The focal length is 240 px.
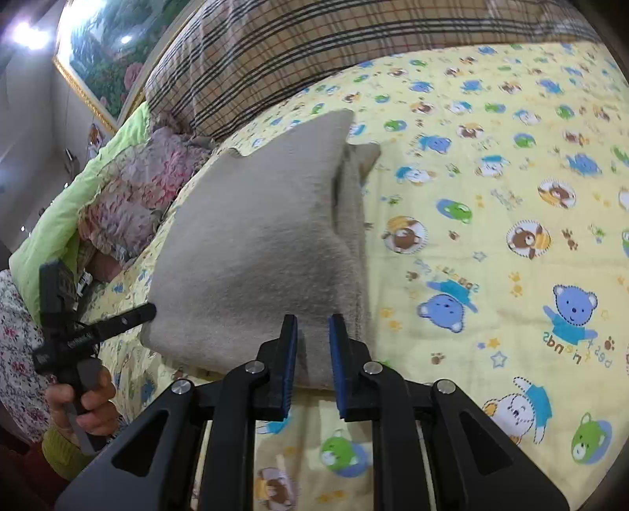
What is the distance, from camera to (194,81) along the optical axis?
0.434 metres

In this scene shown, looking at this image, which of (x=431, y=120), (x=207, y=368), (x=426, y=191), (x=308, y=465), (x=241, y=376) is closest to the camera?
(x=241, y=376)

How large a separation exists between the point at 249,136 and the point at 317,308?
1.514 ft

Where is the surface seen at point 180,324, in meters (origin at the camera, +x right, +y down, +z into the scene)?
(-0.105, 0.052, 0.168)

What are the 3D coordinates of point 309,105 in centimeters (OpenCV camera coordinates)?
(-0.5, -27.2, 36.7)

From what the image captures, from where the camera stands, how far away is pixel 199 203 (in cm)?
23.5

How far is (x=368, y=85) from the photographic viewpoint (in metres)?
0.300

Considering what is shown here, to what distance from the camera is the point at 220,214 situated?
0.190m

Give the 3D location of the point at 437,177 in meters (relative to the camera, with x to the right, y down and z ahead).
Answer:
(0.108, -0.070, 0.179)

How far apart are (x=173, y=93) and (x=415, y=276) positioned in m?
0.753

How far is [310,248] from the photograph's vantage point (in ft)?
0.425

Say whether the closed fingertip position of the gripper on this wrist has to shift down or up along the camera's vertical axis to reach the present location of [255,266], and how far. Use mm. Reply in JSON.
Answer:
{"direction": "up", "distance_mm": 32}

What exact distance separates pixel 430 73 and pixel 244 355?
42.2 centimetres

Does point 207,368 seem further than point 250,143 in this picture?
No

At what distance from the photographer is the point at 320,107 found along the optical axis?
13.53 inches

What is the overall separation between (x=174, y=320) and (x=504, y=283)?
0.779ft

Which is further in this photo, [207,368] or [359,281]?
[207,368]

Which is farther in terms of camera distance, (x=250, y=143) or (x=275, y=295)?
(x=250, y=143)

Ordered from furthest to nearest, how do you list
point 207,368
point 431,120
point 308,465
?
point 431,120
point 207,368
point 308,465

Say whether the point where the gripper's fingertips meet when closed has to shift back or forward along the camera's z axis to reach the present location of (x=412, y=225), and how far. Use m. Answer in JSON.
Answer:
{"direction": "forward", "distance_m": 0.035}

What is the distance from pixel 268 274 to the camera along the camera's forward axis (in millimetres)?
137

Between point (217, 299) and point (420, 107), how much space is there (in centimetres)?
30.5

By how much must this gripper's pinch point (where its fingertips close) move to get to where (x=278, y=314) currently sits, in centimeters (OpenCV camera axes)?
(-2.0, -0.6, 0.2)

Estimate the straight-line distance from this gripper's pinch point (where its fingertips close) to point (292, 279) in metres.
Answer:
0.028

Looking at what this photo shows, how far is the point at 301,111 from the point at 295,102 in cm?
6.6

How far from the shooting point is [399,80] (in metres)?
0.272

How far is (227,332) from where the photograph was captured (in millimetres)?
144
